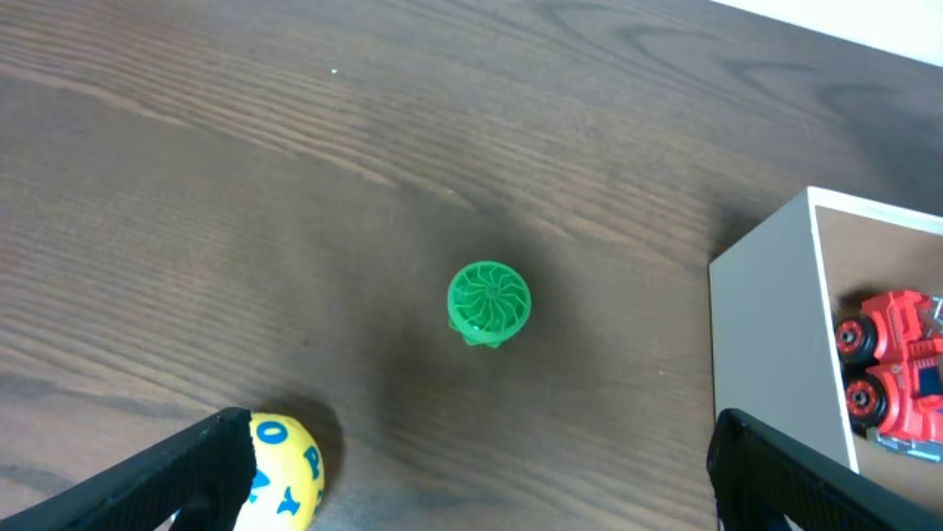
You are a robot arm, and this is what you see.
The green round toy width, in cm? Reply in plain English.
A gripper closing on the green round toy needs an opening of about 5.1cm.
